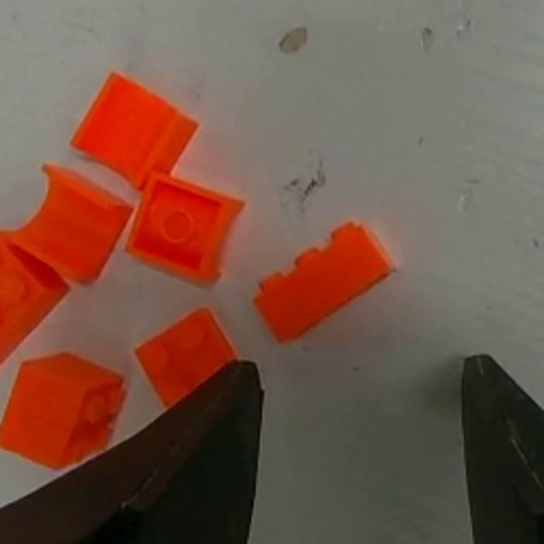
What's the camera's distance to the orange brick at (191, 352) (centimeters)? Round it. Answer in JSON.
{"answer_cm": 16}
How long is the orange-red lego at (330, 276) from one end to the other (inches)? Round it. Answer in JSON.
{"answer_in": 1}
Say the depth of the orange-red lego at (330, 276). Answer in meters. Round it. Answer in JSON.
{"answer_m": 0.15}
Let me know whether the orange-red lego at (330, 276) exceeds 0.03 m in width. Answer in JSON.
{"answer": false}
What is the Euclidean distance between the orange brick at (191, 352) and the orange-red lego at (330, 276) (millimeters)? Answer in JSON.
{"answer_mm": 30}
